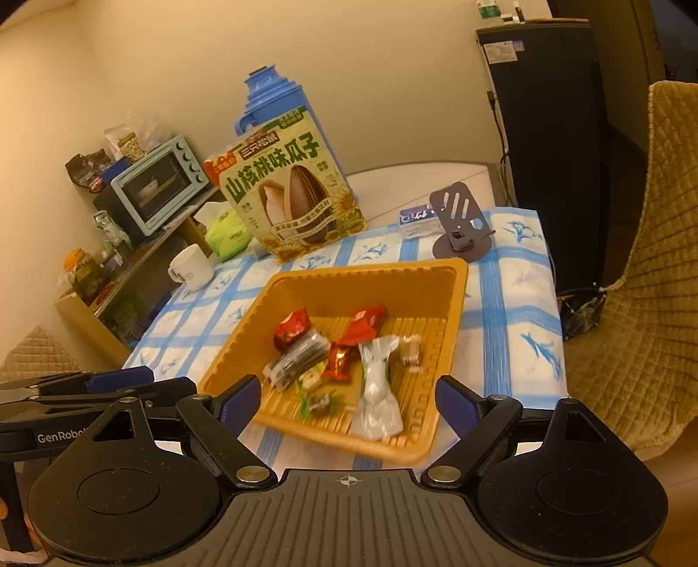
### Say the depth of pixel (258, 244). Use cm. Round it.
Roughly 65 cm

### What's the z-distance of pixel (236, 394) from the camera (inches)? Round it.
Roughly 4 in

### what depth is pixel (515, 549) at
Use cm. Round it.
Roughly 4 cm

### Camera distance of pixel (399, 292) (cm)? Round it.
Roughly 37 cm

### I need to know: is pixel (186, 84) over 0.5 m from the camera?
Yes

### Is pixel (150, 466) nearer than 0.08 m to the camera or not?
Yes

